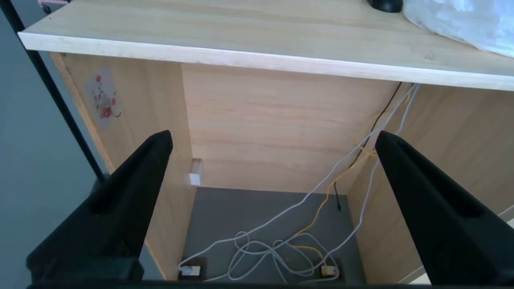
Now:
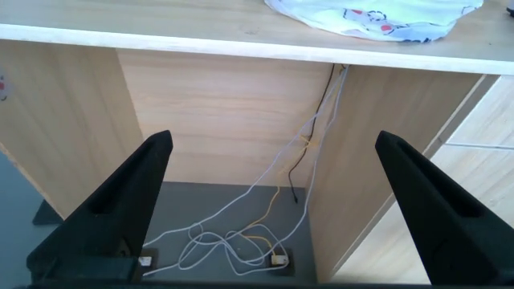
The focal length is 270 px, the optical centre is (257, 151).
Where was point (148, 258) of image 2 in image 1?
[197, 268]
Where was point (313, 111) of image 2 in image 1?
[372, 120]
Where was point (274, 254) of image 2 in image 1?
[325, 264]
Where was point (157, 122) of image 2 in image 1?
[208, 129]
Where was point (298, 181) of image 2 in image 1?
[342, 189]
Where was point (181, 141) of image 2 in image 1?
[231, 148]
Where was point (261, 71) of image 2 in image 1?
[327, 81]
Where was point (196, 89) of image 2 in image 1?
[256, 97]
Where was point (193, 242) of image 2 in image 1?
[241, 251]
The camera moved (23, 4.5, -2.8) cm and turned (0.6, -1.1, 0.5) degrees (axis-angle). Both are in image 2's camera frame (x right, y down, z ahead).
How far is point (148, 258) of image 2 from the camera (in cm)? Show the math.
Match in image 1: (197, 268)
Lens distortion: small
Corrected for the turn = (197, 268) rotated by (-0.6, 1.1, -0.5) degrees = (203, 271)
Parallax in x = 203 − 148 = 55 px
Pixels from centre = 203 − 257 = -54 px
Depth = (focal length × move right − pixels from centre × move ahead) ÷ parallax = (270 × 23 − (-54) × (-2.8)) ÷ 55 = (6210 − 151.2) ÷ 55 = 6058.8 ÷ 55 = 110.2 cm
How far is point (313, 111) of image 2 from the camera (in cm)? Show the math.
Match in image 1: (372, 120)
Lens distortion: small
Corrected for the turn = (372, 120) rotated by (-0.6, 1.1, -0.5) degrees = (378, 122)
Parallax in x = 378 − 313 = 65 px
Pixels from centre = 378 − 257 = 121 px
Depth = (focal length × move right − pixels from centre × move ahead) ÷ parallax = (270 × 23 − 121 × (-2.8)) ÷ 65 = (6210 − (-338.8)) ÷ 65 = 6548.8 ÷ 65 = 100.8 cm
